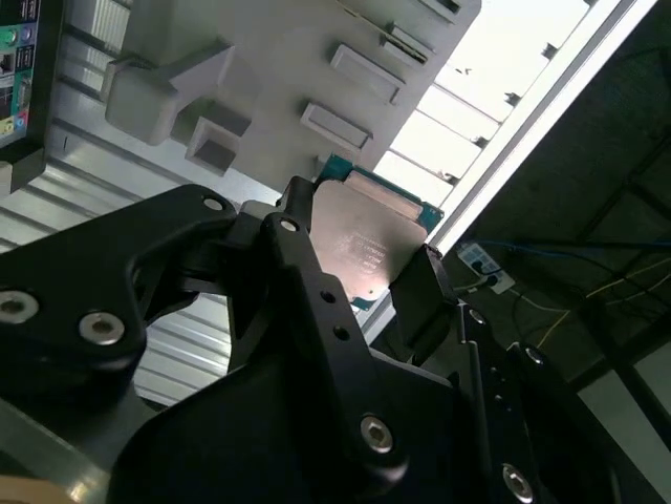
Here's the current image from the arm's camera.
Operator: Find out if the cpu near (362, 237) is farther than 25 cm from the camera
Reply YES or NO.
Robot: NO
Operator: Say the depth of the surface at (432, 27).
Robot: About 29.5 cm
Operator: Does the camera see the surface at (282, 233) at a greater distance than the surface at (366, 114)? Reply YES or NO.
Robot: NO
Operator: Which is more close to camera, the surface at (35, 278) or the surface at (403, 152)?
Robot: The surface at (35, 278)
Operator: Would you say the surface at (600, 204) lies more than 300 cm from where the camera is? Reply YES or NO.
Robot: NO
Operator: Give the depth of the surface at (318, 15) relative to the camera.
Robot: About 29.5 cm
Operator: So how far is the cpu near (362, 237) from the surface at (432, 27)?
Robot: About 22.5 cm
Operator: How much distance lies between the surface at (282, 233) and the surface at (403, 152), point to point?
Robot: About 27.4 cm
